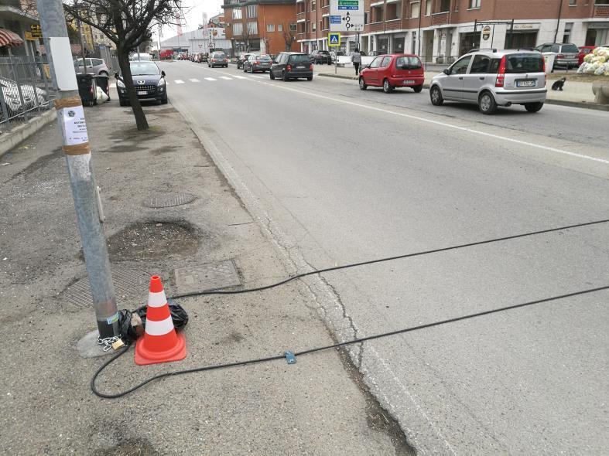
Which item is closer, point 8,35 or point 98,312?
point 98,312

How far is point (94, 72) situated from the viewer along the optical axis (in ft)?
104

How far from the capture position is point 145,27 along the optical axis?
39.3 feet

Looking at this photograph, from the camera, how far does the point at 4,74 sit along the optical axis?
11.8 metres

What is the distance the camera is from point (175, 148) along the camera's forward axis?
10.6 meters

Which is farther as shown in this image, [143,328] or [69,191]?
[69,191]

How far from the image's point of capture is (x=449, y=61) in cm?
4766

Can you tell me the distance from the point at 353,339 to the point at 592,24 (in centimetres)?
5421

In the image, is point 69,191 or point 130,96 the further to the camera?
point 130,96

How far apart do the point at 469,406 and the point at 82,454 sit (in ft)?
6.97

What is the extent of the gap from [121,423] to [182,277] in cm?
185

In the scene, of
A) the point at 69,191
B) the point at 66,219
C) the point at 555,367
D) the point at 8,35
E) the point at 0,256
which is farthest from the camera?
the point at 8,35

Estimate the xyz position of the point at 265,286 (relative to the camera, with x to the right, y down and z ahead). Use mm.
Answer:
(-349, 517, 4270)

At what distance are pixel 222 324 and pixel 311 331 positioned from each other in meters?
0.68

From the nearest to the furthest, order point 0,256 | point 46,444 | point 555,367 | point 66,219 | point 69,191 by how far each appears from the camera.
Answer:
point 46,444, point 555,367, point 0,256, point 66,219, point 69,191

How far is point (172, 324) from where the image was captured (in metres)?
3.28

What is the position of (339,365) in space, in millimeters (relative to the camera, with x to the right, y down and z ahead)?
(230, 909, 3189)

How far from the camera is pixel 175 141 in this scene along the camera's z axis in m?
11.4

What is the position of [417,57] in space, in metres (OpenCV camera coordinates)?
(5.16, -7.79, 22.00)

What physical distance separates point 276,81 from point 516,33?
1083 inches

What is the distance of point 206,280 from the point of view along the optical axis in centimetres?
438

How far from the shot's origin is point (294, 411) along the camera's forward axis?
2.77 meters

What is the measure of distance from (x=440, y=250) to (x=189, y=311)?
2.55 metres
